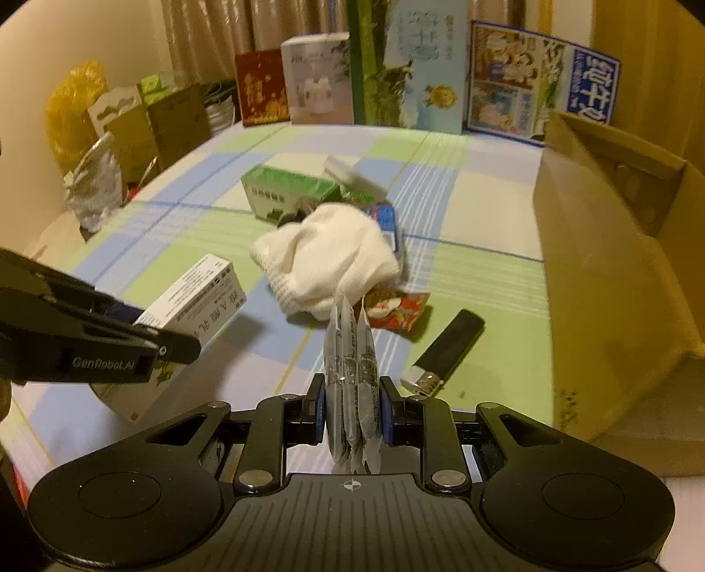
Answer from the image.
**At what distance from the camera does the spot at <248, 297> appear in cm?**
Around 27.6 cm

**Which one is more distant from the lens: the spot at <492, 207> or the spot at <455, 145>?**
The spot at <455, 145>

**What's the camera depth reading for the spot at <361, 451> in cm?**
Around 10.9 cm

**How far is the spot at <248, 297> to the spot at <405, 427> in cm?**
Around 21.6 cm

